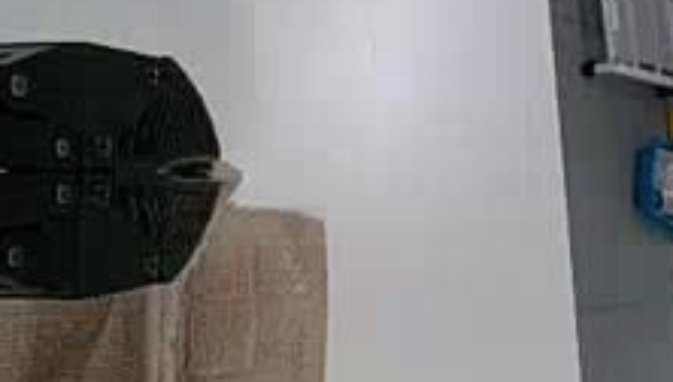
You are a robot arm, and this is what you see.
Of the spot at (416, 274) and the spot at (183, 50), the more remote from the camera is the spot at (416, 274).
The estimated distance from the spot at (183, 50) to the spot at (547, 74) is 242 mm.
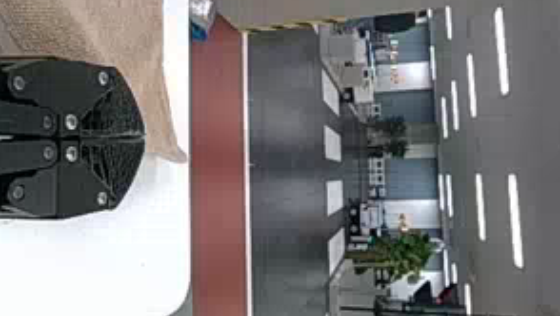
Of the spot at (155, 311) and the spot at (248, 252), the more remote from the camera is the spot at (248, 252).
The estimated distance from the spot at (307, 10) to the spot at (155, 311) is 2470 mm.
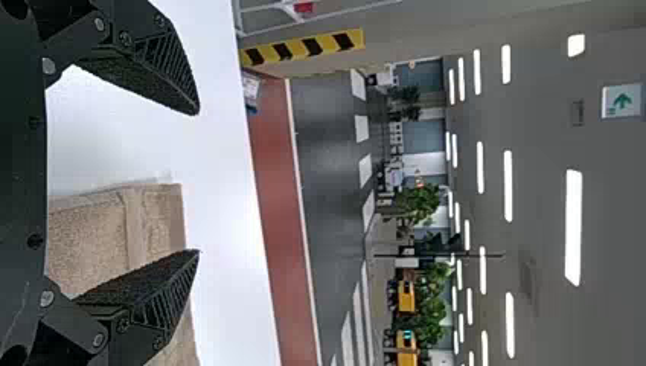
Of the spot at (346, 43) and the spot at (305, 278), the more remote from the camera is the spot at (305, 278).
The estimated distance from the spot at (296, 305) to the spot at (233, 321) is 2614 mm.
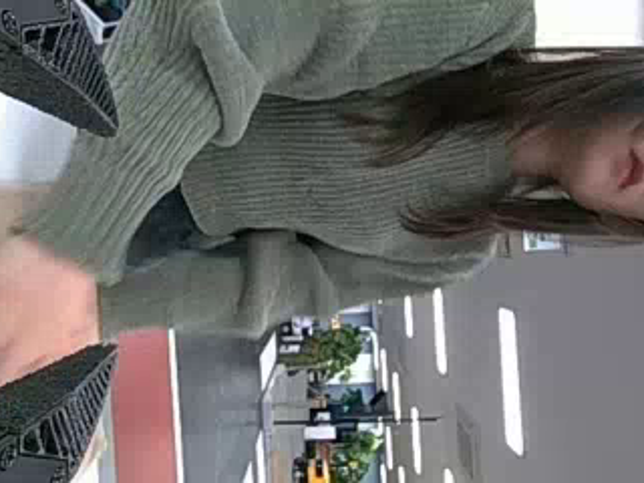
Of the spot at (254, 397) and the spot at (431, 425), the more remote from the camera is the spot at (431, 425).
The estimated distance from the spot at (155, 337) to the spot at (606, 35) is 2869 mm.
